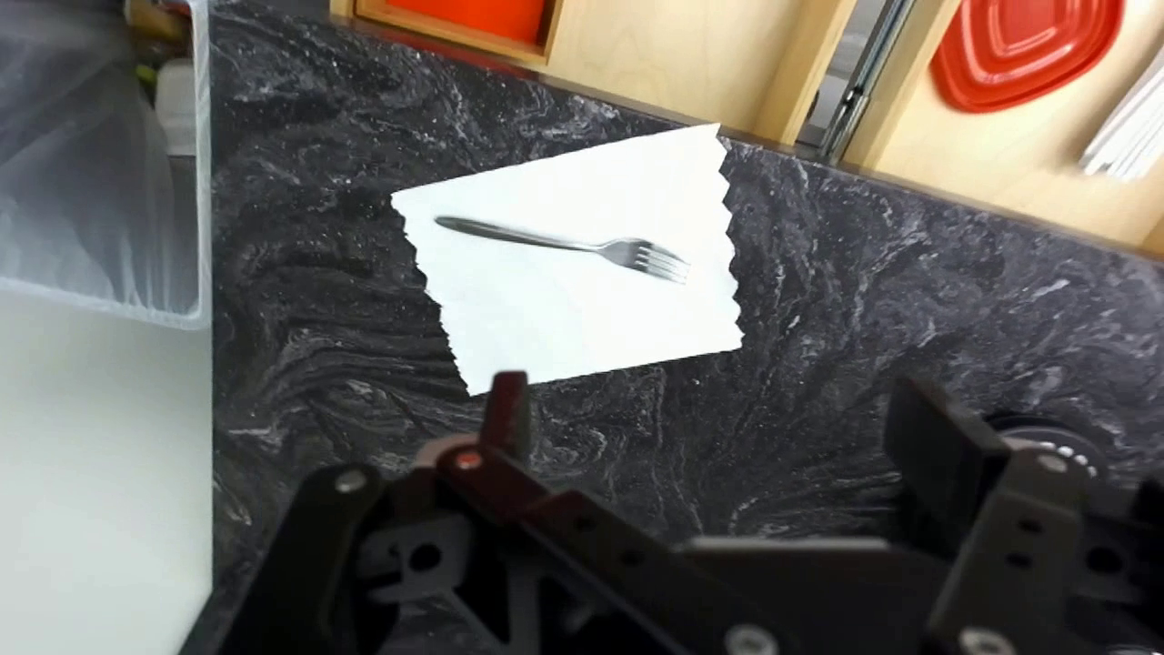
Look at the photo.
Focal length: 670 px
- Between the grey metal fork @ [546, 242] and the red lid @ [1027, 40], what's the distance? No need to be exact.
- 46 centimeters.
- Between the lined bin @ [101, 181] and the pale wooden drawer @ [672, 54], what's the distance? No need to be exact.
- 68 centimeters.
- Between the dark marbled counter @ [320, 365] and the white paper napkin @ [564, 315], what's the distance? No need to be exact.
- 22 centimeters.
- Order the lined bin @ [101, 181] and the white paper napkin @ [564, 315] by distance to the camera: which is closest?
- The white paper napkin.
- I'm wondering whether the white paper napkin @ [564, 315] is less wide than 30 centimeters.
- Yes.
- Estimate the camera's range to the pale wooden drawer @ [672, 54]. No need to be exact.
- 60 centimeters.
